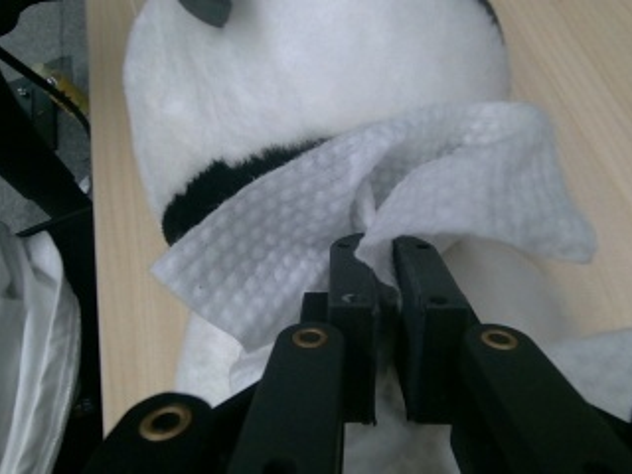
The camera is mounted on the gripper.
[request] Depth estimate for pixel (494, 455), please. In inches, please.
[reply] ~2 inches.
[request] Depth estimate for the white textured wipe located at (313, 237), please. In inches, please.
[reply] ~5 inches.
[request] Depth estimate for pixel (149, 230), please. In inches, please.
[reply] ~10 inches.
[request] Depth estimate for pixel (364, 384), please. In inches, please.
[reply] ~3 inches.
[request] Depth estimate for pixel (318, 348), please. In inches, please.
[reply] ~3 inches.
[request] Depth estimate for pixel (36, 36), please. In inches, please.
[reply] ~57 inches.
